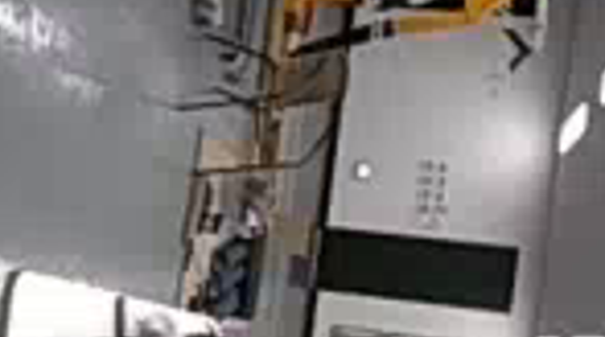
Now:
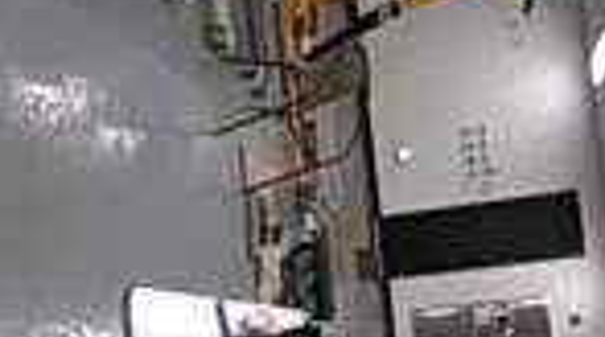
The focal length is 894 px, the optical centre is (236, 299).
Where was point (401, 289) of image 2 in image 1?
[327, 303]
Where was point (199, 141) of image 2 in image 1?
[161, 112]
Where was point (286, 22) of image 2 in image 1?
[278, 14]
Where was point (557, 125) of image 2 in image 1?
[515, 181]
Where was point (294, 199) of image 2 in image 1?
[242, 192]
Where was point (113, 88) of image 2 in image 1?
[82, 37]
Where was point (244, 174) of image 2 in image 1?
[198, 157]
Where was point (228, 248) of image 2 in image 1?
[164, 226]
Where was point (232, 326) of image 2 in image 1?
[129, 326]
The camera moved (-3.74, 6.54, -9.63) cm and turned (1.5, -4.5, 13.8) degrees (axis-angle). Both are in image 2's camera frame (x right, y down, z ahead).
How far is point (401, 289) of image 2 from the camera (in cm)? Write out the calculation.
Match in image 1: (327, 303)
Lens distortion: small
Corrected for the turn = (327, 303) rotated by (-1.5, 4.5, -13.8) degrees = (399, 296)
Disparity in y = 296 - 289 = 7 px, too small to triangulate
Estimated depth ~ 767.1 cm
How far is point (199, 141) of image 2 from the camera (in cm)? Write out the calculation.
Match in image 1: (161, 112)
Lens distortion: small
Corrected for the turn = (161, 112) rotated by (-1.5, 4.5, -13.8) degrees = (192, 152)
Disparity in y = 152 - 141 = 11 px
Pixels from centre = 152 - 299 = -147 px
Depth = (focal length * move down - pixels from centre * move ahead) / disparity = (894 * 6.54 - (-147) * (-9.63)) / 11 = (5846.76 - 1415.61) / 11 = 4431.15 / 11 = 402.8 cm
